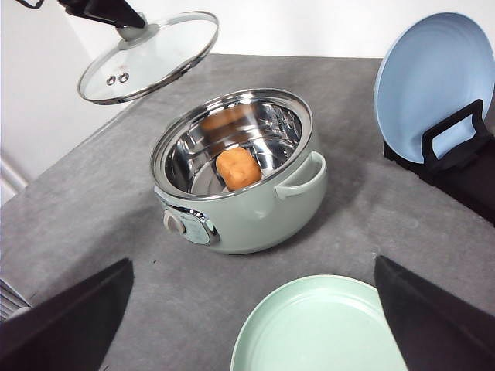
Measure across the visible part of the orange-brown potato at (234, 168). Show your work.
Physical size ≈ 5.5 cm
Endpoints: (221, 175), (253, 159)
Size in pixels = √((253 − 221)² + (175 − 159)²) = 36 px
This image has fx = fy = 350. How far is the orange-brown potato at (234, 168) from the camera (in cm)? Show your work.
Depth = focal length × physical size ÷ size in pixels = 350 × 5.5 ÷ 36 = 53.5 cm
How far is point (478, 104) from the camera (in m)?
0.486
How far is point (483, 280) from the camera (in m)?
0.392
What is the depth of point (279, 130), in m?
0.554
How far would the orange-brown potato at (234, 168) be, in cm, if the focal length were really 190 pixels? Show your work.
Depth = focal length × physical size ÷ size in pixels = 190 × 5.5 ÷ 36 = 29.0 cm
